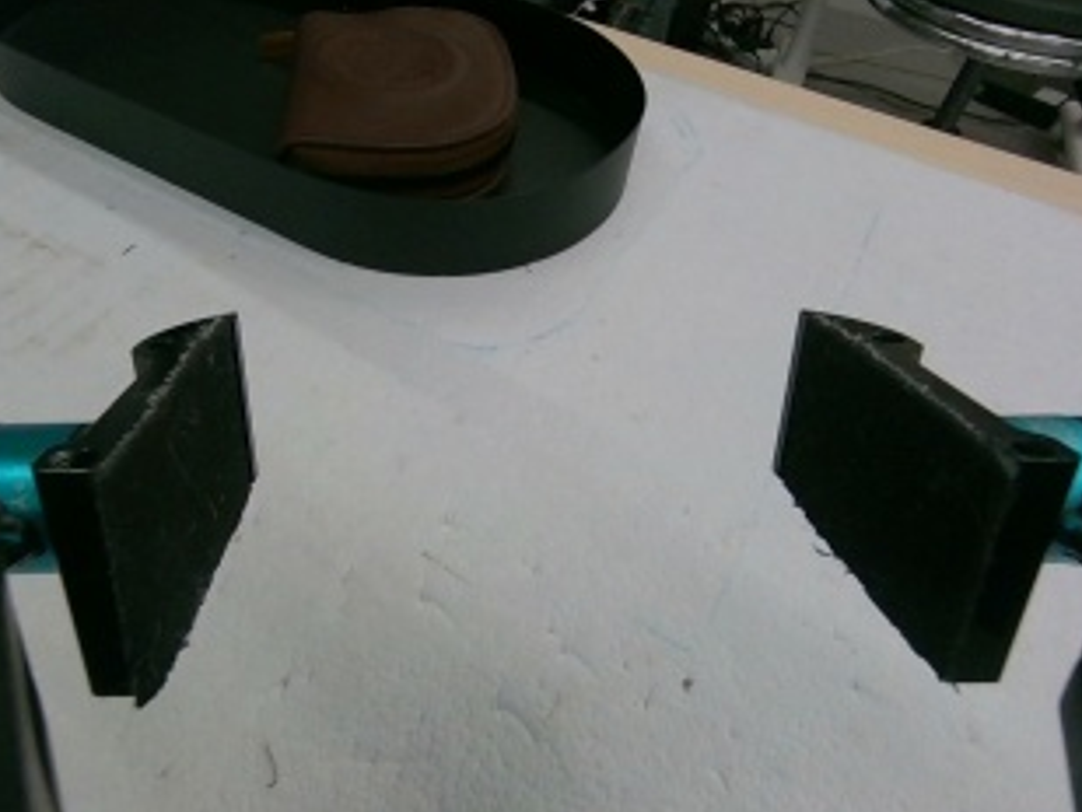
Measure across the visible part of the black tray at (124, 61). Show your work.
True size ≈ 21.7 cm
Edge pixels: (61, 127), (635, 127)
Size in pixels = 635 - 61 = 574 px
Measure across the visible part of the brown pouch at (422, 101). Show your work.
True size ≈ 8.1 cm
Edge pixels: (292, 83), (517, 114)
Size in pixels = √((517 - 292)² + (114 - 83)²) = 227 px
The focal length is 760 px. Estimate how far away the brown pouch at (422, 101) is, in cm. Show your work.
Depth = focal length × true size / size in pixels = 760 × 8.1 / 227 = 27.1 cm
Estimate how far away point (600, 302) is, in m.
0.24
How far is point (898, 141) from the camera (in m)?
0.32
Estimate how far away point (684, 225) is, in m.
0.27
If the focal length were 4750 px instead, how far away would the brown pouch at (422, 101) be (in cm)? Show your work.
Depth = focal length × true size / size in pixels = 4750 × 8.1 / 227 = 169.5 cm
